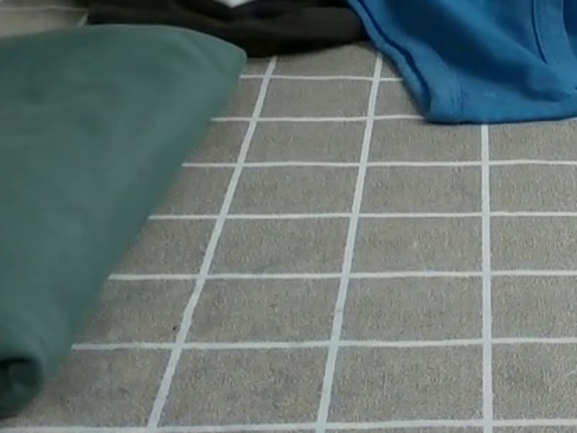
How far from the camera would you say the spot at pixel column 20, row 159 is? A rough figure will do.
About 44cm.
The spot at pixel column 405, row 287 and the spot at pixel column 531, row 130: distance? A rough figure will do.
About 12cm.
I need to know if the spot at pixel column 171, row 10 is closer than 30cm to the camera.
Nope.
